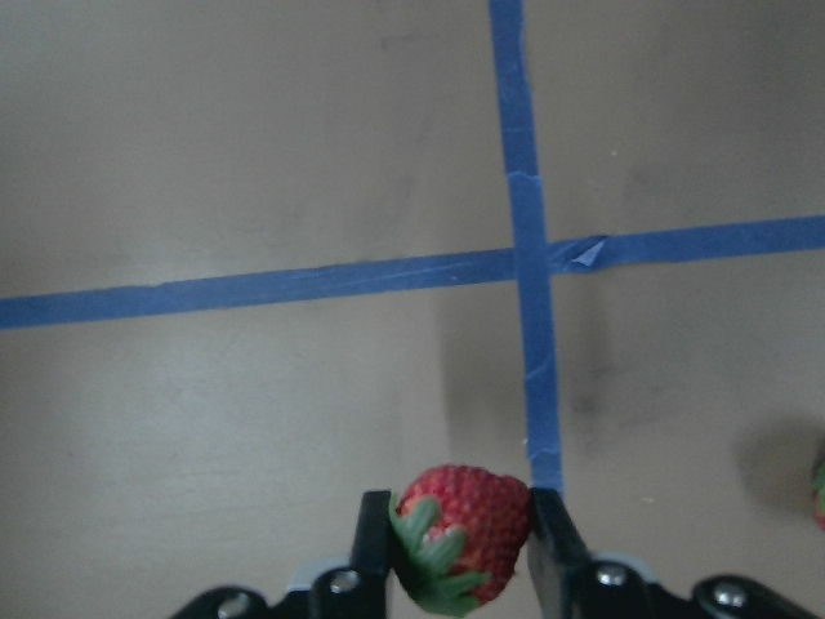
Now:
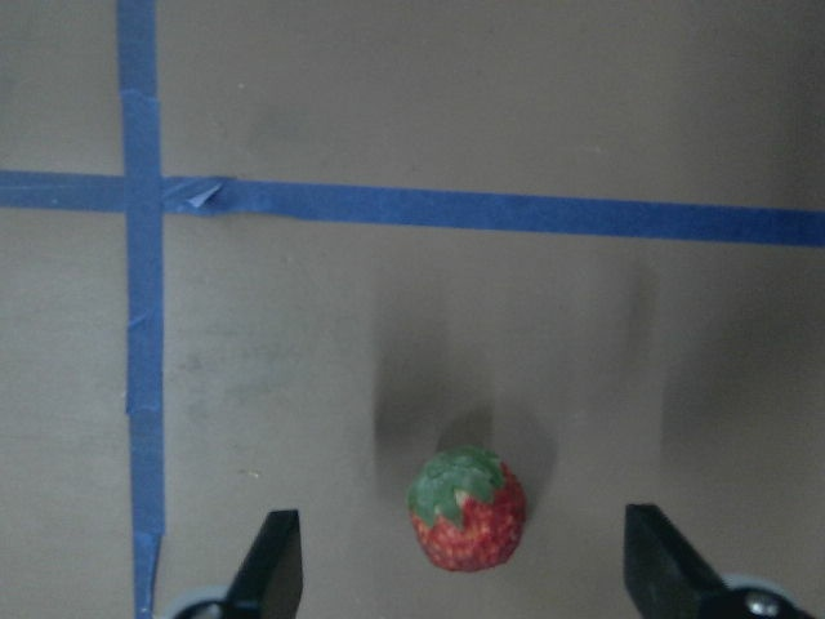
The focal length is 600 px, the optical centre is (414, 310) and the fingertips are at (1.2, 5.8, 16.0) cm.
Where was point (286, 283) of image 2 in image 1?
[664, 322]
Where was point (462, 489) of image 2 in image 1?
out of view
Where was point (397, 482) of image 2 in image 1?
[783, 490]
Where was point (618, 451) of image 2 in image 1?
out of view
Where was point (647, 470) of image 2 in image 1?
out of view
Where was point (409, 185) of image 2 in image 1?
[771, 217]
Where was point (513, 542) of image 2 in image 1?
out of view
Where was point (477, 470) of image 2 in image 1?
out of view
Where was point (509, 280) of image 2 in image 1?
out of view
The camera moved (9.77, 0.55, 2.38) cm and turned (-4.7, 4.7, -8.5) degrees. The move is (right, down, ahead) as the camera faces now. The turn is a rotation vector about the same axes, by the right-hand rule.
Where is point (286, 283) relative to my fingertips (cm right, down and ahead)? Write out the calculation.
In image 1: (664, 322)
Lens distortion: small
Without the rotation = (664, 322) rotated by (4.7, -4.7, 8.5) degrees = (607, 305)
Parallax in x = 607 − 286 = 321 px
Pixels from centre = 607 − 414 = 193 px
Depth = (focal length × move right − pixels from centre × move ahead) ÷ parallax = (600 × 9.77 − 193 × 2.38) ÷ 321 = (5862 − 459.34) ÷ 321 = 5402.66 ÷ 321 = 16.8 cm
Right of the camera = (x − centre x) × depth ÷ focal length = (286 − 414) × 16.8 ÷ 600 = -3.6 cm
Down from the camera = (y − centre y) × depth ÷ focal length = (283 − 310) × 16.8 ÷ 600 = -0.8 cm
Offset = (right, down, depth) − fingertips = (-3.6, -0.8, 16.8) − (1.2, 5.8, 16.0) = (-4.8, -6.6, 0.8) cm
Would closing now pinch that exact spot? no
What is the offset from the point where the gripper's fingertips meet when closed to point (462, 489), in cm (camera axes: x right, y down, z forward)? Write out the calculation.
In image 1: out of view, so can't triangulate
Estimated depth ≈ 15.3 cm
Right of the camera = (x − centre x) × depth ÷ focal length = (462 − 414) × 15.3 ÷ 600 = 1.2 cm
Down from the camera = (y − centre y) × depth ÷ focal length = (489 − 310) × 15.3 ÷ 600 = 4.6 cm
Offset = (right, down, depth) − fingertips = (1.2, 4.6, 15.3) − (1.2, 5.8, 16.0) = (0.0, -1.2, -0.7) cm
Would closing now pinch that exact spot? maybe
